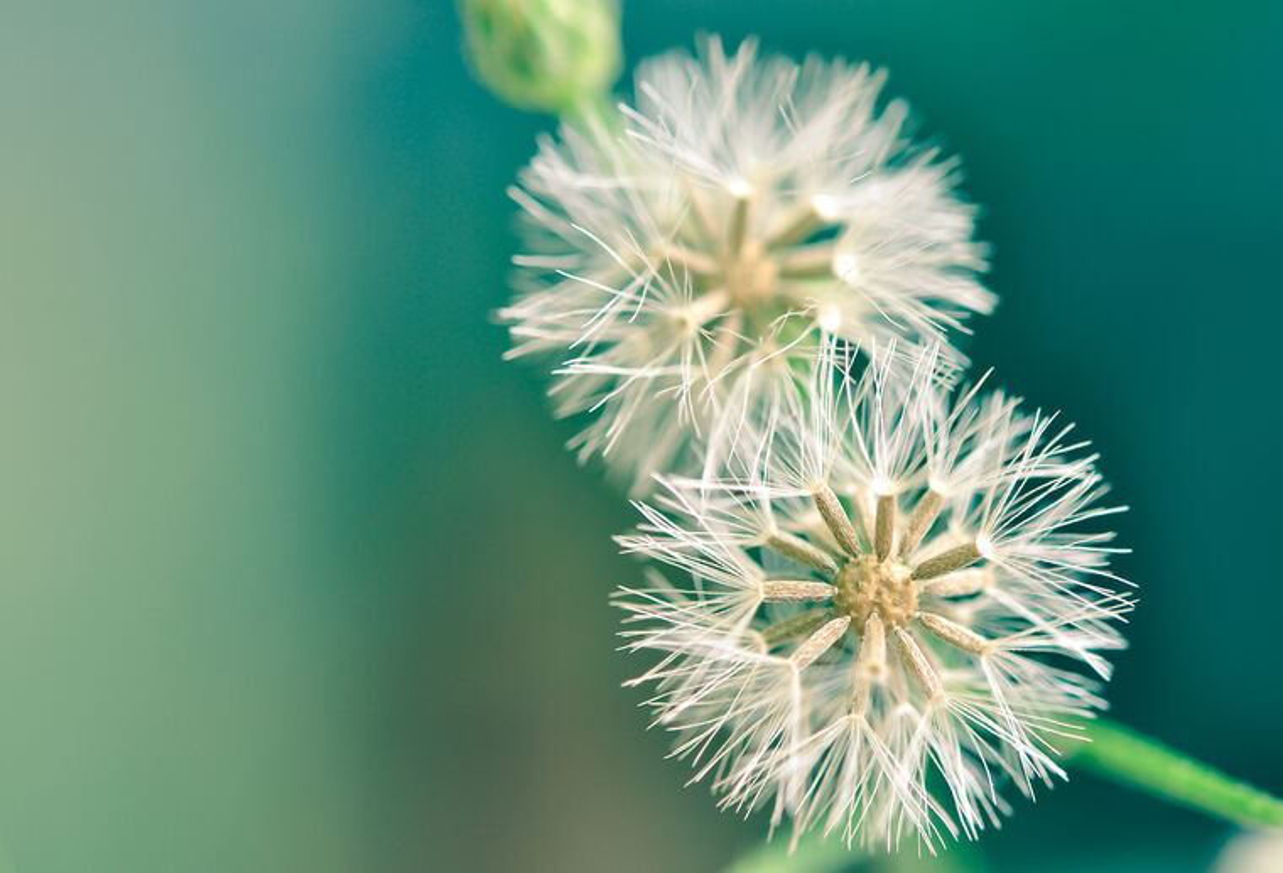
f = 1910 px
The distance from the camera to the second dandelion puff located at (878,610) is 6 centimeters.
